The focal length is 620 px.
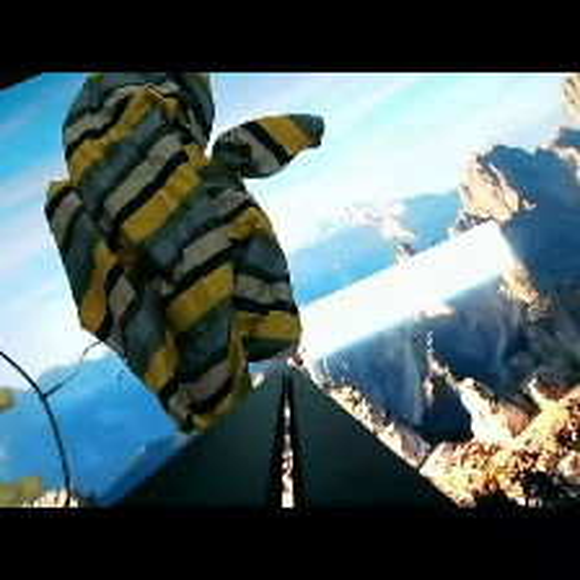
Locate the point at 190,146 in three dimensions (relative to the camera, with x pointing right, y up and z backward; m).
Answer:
(-0.086, 0.166, -0.672)

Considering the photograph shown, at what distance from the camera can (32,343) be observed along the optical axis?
65.1cm

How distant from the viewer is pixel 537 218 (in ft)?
2.07

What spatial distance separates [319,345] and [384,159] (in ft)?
0.73

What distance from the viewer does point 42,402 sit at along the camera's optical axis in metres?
0.63

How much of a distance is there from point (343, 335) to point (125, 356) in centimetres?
21.9

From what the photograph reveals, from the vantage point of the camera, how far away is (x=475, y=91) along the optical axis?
0.69 metres

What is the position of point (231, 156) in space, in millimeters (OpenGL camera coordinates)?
(-43, 159, -691)

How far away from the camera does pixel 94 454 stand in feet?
1.98

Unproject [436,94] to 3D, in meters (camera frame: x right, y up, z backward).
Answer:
(0.187, 0.231, -0.700)

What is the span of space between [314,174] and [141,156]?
7.38 inches

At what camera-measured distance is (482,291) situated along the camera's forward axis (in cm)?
61.1

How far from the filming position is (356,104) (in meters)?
0.71

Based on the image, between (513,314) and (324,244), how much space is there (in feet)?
0.65

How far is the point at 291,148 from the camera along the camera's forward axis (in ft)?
2.28

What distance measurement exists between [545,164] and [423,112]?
0.464ft

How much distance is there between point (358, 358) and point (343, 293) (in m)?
0.07

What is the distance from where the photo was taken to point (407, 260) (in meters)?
0.63
